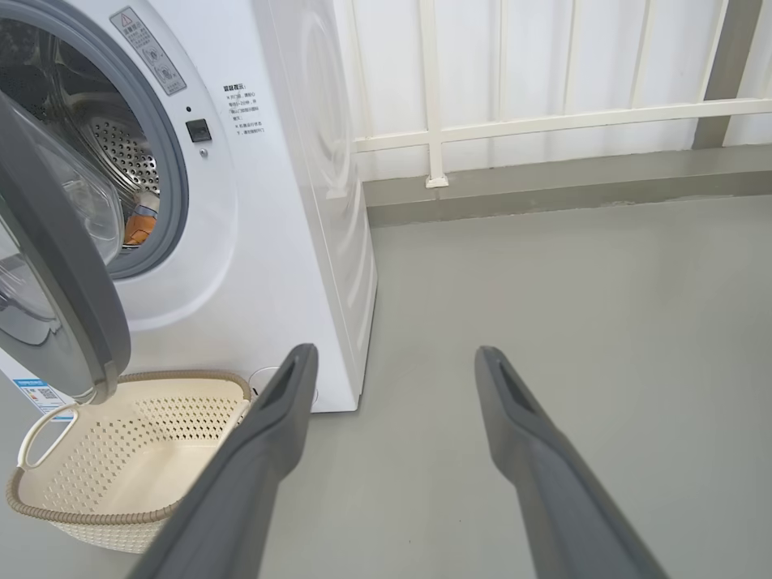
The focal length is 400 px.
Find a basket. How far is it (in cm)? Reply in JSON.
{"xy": [105, 485], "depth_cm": 57.4}
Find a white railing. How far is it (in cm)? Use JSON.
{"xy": [678, 110], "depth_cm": 105.4}
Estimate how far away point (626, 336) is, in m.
0.682
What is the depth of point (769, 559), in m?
0.383
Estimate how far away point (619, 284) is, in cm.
81.3
